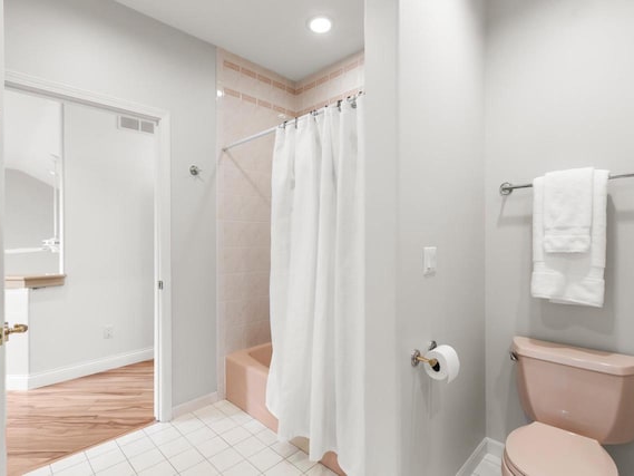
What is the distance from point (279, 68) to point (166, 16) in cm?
92

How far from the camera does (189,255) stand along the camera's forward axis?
2286mm

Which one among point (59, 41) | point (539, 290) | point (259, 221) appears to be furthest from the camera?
point (259, 221)

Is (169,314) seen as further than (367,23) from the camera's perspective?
Yes

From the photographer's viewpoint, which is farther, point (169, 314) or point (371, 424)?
point (169, 314)

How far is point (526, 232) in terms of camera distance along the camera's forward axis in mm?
1624

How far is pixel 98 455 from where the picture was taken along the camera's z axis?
185cm

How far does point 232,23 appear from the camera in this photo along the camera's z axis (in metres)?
2.16

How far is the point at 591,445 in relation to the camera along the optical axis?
1.23 m

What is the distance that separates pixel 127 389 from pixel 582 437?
301 centimetres

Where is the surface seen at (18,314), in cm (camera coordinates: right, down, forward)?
(-240, 62, 268)

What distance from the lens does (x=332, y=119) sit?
166cm

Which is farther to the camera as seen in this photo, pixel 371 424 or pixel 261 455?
pixel 261 455

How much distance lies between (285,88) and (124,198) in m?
1.92

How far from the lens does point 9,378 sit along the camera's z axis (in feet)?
8.77

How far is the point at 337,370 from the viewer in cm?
156

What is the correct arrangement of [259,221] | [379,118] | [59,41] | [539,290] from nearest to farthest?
[379,118]
[539,290]
[59,41]
[259,221]

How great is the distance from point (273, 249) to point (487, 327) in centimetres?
127

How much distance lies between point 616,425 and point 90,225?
3.81 m

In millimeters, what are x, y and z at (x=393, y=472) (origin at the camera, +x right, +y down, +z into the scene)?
(277, 841, 1173)

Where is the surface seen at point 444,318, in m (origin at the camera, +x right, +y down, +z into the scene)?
(0.56, 0.35, 1.42)

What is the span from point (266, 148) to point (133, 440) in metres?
2.21

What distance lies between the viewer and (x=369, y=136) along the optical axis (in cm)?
124
